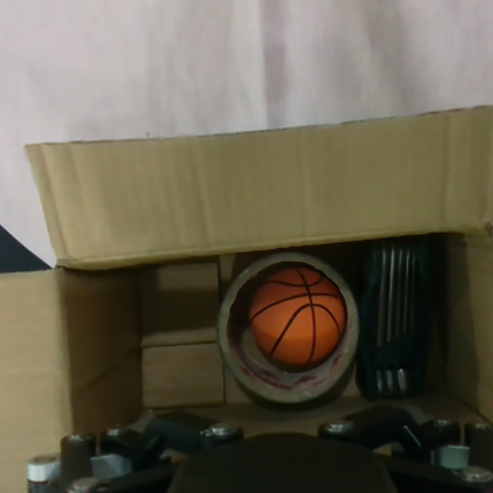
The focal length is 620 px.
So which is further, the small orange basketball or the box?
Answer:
the small orange basketball
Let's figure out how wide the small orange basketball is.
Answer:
roughly 5.9 cm
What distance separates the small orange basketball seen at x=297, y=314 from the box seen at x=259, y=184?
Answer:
roughly 12.1 cm
